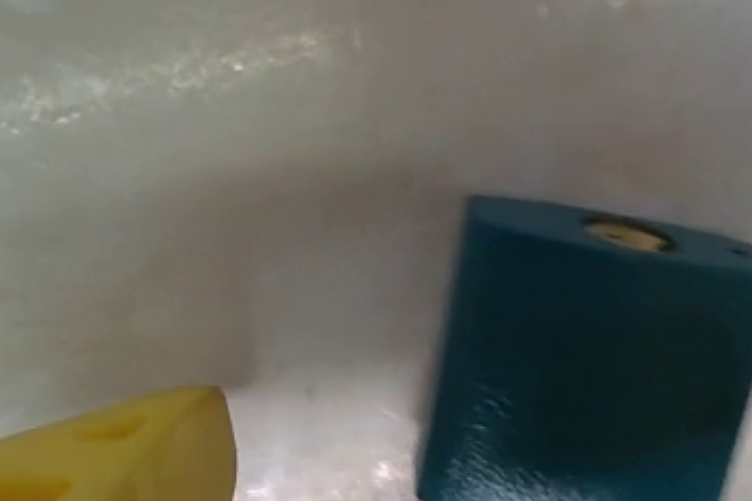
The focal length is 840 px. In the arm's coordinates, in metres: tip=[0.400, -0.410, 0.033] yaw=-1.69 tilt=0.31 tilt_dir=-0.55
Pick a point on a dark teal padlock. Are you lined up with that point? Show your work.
Dark teal padlock: pixel (603, 380)
Spot straight below the gripper: (508, 434)
Error right in the picture ≈ 0.010 m
Error up in the picture ≈ 0.007 m
Picture right, in the arm's axes = (cos(yaw), sin(yaw)) = (cos(-1.69), sin(-1.69)) = (-0.119, -0.993)
Picture up, in the arm's axes = (-sin(yaw), cos(yaw)) = (0.993, -0.119)
Move = error right × picture right + error up × picture up = 0.010 × (-0.119, -0.993) + 0.007 × (0.993, -0.119) = (0.006, -0.011) m
Goal = tip + move = (0.400, -0.410) + (0.006, -0.011) = (0.406, -0.421) m
Distance to move = √(0.006² + (-0.011)²) = 0.013 m
Lined up (within 0.02 m)? 0.013 < 0.02, so yes
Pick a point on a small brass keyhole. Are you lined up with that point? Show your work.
Small brass keyhole: pixel (620, 235)
Spot straight below the gripper: (508, 434)
Error right in the picture ≈ 0.014 m
Error up in the picture ≈ 0.022 m
Picture right, in the arm's axes = (cos(yaw), sin(yaw)) = (cos(-1.69), sin(-1.69)) = (-0.119, -0.993)
Picture up, in the arm's axes = (-sin(yaw), cos(yaw)) = (0.993, -0.119)
Move = error right × picture right + error up × picture up = 0.014 × (-0.119, -0.993) + 0.022 × (0.993, -0.119) = (0.020, -0.017) m
Goal = tip + move = (0.400, -0.410) + (0.020, -0.017) = (0.420, -0.427) m
Distance to move = √(0.020² + (-0.017)²) = 0.026 m
Lined up (within 0.02 m)? 0.026 ≥ 0.02, so no
